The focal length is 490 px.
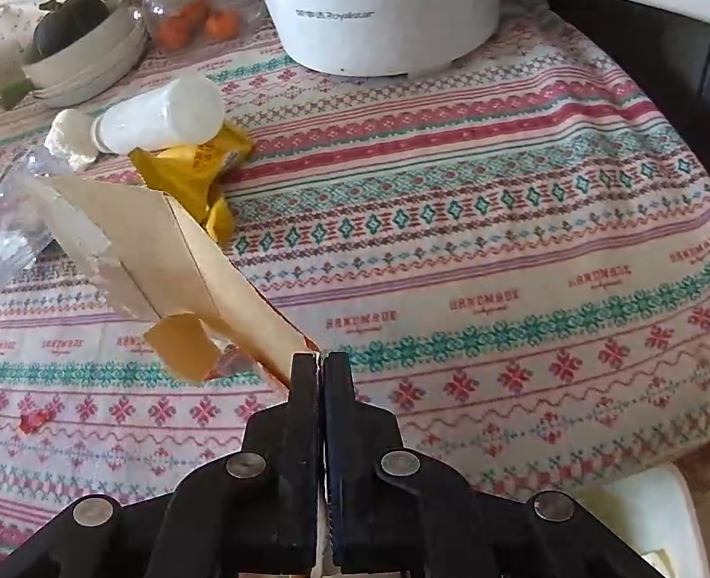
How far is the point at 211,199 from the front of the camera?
34.3 cm

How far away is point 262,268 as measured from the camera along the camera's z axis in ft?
1.04

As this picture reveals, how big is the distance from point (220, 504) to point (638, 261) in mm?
274

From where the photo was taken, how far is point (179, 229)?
0.432ft

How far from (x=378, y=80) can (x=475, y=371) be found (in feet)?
0.88

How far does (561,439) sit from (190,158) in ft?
0.99

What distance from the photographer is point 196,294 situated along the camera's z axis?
13.5 centimetres

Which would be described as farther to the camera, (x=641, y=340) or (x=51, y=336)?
(x=51, y=336)

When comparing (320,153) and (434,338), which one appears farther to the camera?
(320,153)

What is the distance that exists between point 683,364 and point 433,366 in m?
0.14

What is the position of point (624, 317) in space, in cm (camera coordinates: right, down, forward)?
(15.1, 1.9, 24.7)

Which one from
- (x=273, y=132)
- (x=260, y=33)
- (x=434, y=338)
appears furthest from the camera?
(x=260, y=33)

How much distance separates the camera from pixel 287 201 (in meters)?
0.34

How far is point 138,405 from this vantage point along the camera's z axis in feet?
0.91

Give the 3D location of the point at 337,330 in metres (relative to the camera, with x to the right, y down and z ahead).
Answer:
(-0.010, 0.024, 0.282)

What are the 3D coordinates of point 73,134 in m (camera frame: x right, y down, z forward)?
(-0.262, -0.139, 0.387)

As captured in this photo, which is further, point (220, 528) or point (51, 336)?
point (51, 336)

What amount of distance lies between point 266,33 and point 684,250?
0.45 m

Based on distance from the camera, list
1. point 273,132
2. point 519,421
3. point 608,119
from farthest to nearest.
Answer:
point 273,132 > point 608,119 > point 519,421

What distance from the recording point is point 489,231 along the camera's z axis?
0.971 feet

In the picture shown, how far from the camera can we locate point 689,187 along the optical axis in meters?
0.28

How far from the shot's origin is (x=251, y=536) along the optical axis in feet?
0.22

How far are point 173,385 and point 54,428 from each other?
94 mm
